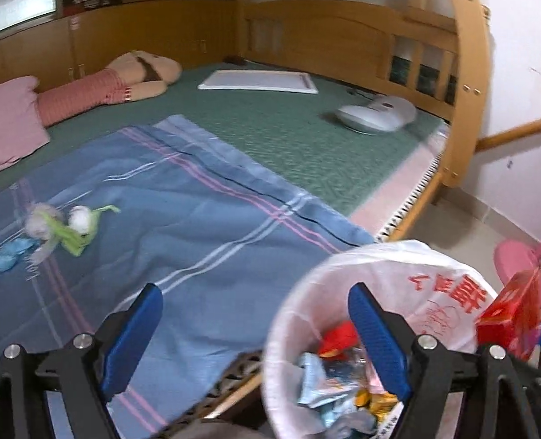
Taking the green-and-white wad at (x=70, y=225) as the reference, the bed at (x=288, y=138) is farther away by 32 cm.
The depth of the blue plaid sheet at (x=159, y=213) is 42 cm.
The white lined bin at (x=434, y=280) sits 29 cm from the camera.
